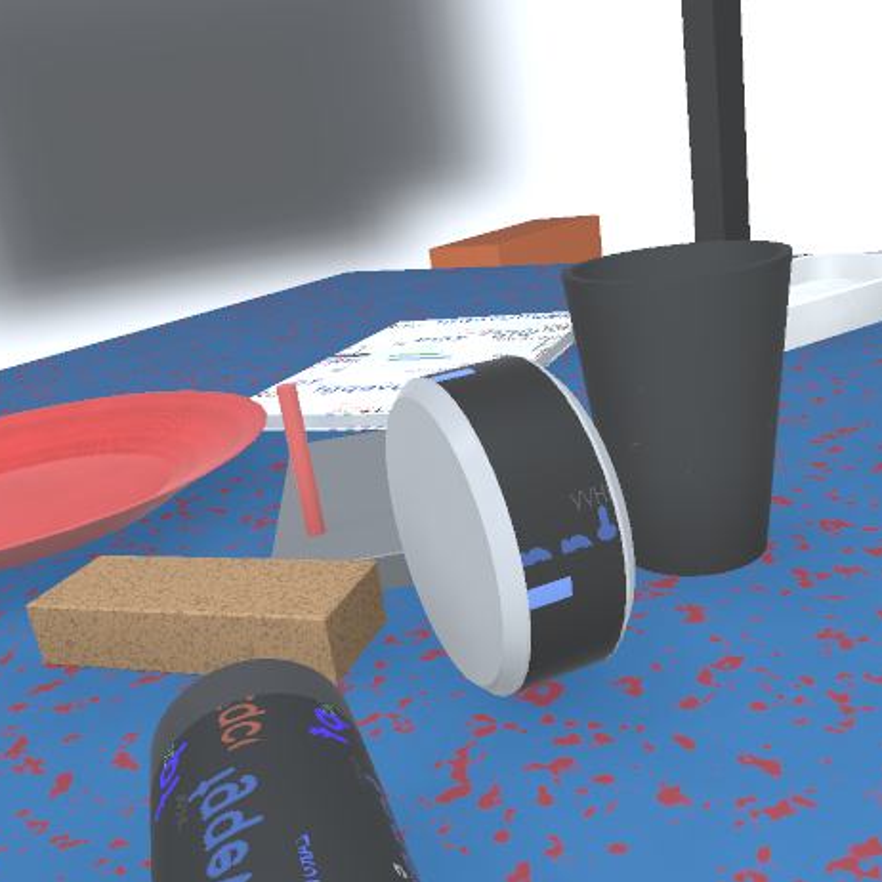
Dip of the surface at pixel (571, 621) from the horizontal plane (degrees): 76
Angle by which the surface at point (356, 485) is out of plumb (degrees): 90
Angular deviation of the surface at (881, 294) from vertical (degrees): 0
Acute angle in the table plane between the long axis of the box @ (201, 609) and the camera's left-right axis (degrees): 20
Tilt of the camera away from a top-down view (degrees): 72
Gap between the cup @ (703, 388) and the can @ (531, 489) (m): 0.033
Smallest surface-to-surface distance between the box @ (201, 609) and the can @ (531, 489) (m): 0.013
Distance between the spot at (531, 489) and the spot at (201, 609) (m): 0.118
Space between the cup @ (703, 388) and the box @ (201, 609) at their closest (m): 0.079
